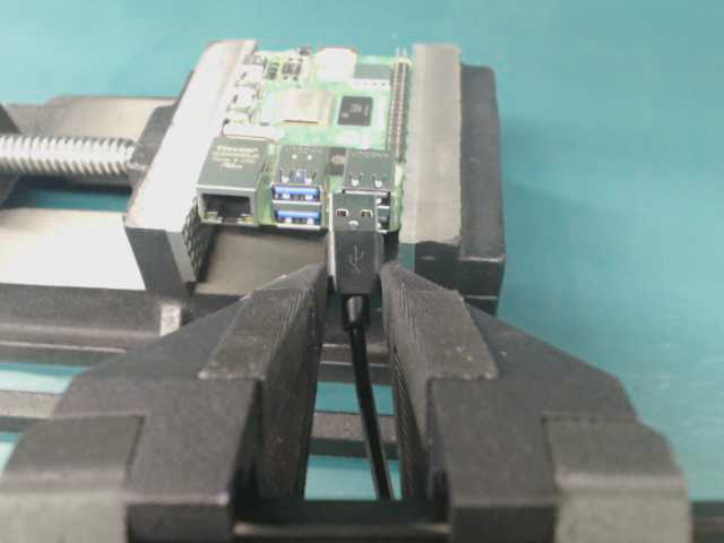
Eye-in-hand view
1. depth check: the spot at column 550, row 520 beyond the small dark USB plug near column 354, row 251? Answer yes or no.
No
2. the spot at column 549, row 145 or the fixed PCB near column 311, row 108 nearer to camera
The fixed PCB near column 311, row 108
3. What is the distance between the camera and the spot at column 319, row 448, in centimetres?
Approx. 22.9 centimetres
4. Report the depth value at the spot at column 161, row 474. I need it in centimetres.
Approx. 7.3 centimetres
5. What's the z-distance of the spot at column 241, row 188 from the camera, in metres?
Approx. 0.201 metres
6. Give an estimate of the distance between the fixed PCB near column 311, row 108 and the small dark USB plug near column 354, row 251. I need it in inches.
Approx. 3.7 inches
